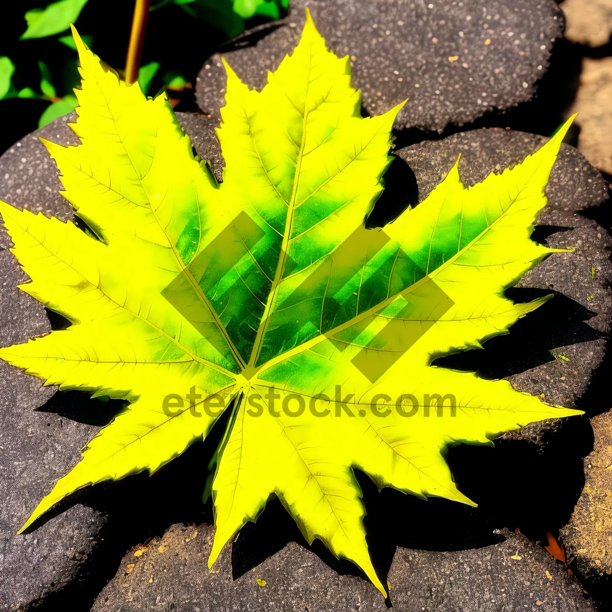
| camera depth of the green plant leaf at (57, 109) | 27 centimetres |
